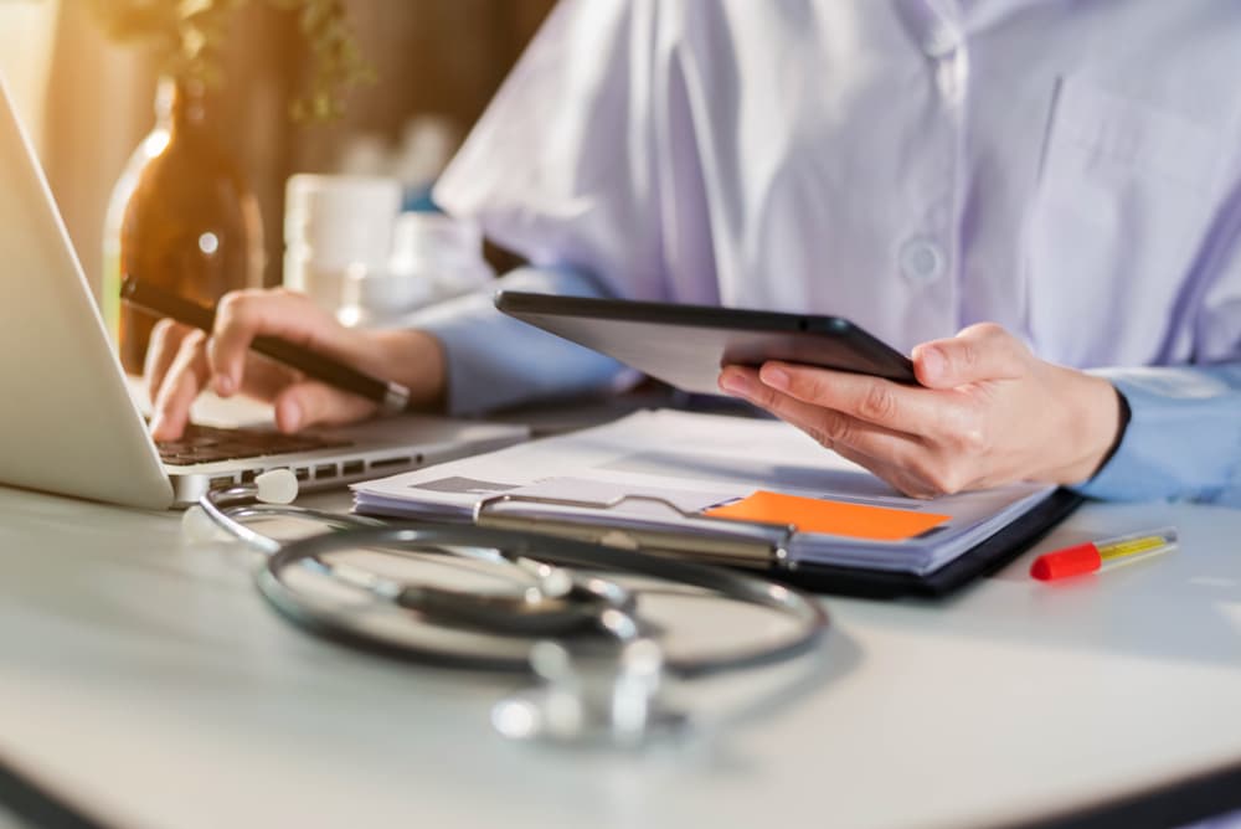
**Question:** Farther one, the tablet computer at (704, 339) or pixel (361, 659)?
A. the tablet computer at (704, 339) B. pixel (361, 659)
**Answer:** A.

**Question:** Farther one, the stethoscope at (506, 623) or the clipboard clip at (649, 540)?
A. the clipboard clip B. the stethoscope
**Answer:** A.

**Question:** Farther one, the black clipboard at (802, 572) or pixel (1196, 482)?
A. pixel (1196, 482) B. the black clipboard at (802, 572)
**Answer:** A.

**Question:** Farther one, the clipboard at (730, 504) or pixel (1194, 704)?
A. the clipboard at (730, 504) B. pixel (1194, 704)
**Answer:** A.

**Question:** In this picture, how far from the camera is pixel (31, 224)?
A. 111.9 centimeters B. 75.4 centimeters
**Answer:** B.

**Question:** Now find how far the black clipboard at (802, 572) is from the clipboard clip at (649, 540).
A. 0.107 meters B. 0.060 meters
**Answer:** B.

